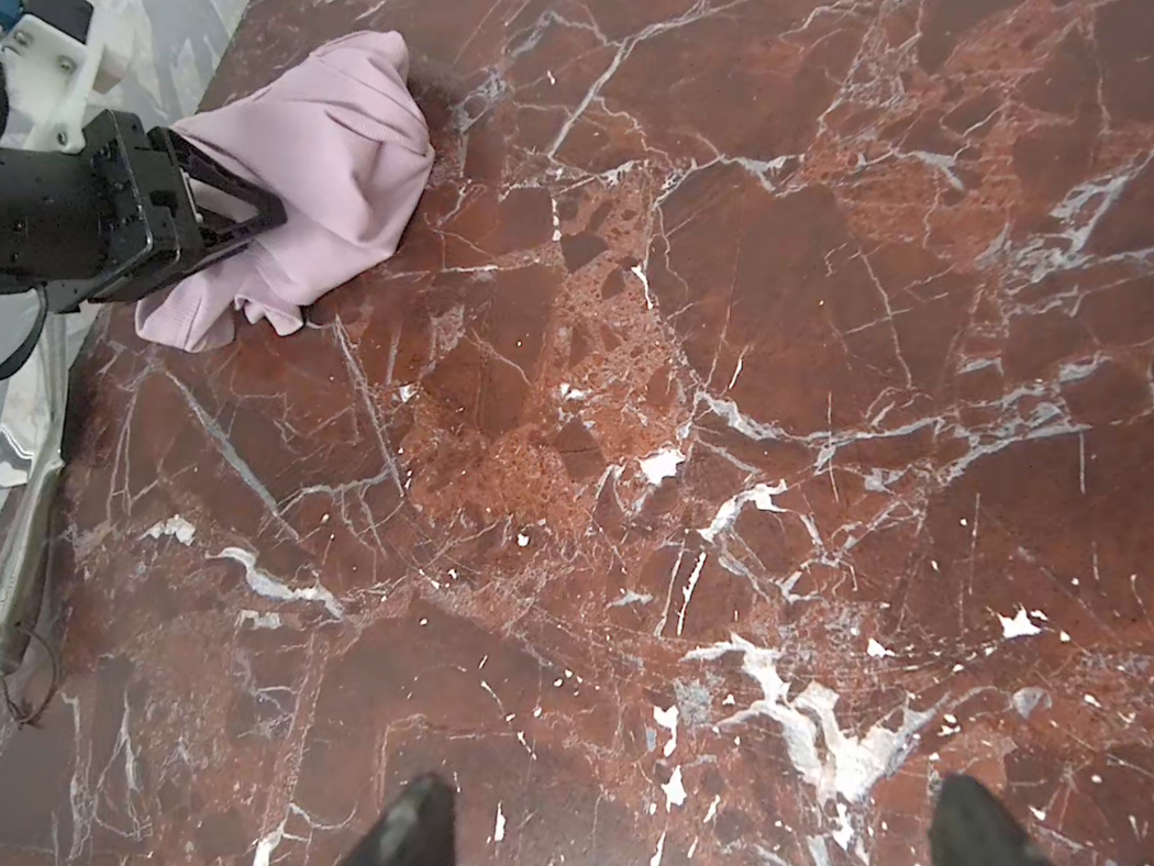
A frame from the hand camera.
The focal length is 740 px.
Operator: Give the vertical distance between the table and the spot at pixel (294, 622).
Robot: 0 mm
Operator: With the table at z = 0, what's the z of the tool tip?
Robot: 199 mm
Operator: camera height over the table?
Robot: 295 mm
